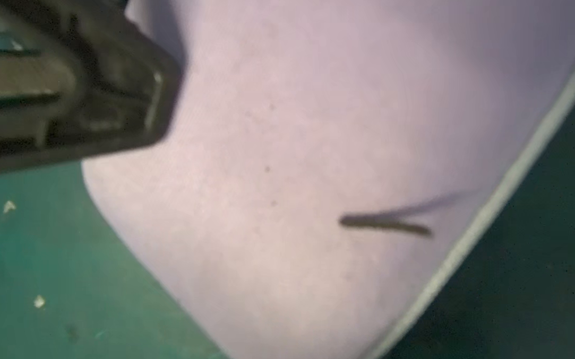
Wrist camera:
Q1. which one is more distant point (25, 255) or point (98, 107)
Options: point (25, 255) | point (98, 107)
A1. point (25, 255)

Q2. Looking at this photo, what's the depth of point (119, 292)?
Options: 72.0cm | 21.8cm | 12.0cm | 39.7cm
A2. 12.0cm

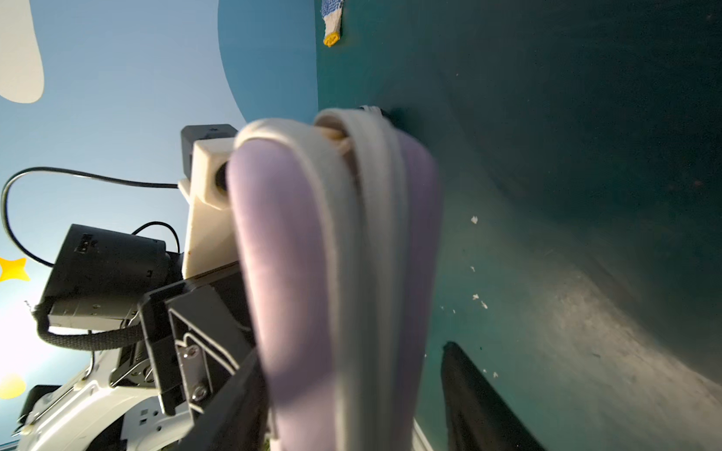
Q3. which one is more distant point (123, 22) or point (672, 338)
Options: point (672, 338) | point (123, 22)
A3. point (123, 22)

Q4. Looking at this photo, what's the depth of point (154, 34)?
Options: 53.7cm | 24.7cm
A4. 53.7cm

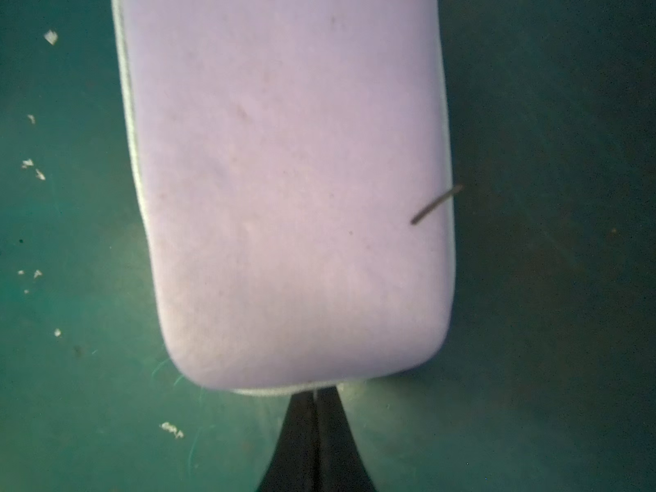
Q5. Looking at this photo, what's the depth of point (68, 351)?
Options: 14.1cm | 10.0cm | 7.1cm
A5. 14.1cm

